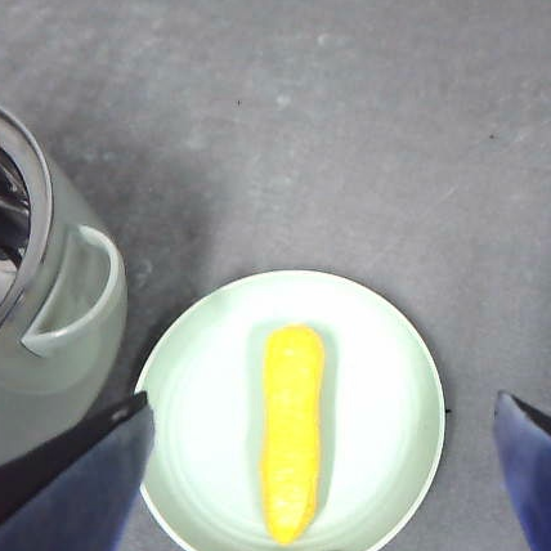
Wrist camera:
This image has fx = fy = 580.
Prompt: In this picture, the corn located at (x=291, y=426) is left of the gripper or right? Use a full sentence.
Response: To reach the corn located at (x=291, y=426), the hand has to go left.

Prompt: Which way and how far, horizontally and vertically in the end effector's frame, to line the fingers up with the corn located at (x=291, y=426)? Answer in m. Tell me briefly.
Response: Move 0.019 metres left and 0.129 metres down.

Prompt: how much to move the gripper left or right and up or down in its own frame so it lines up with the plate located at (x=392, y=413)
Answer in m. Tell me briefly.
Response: Shift 0.045 metres right and 0.141 metres down.

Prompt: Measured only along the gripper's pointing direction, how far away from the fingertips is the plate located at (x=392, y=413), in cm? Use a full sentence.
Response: For the fingertips to be even with the plate located at (x=392, y=413), the arm must advance 21.5 centimetres.

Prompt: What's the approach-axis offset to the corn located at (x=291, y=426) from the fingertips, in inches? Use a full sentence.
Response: The axial distance from the jaws to the corn located at (x=291, y=426) is 7.2 inches.

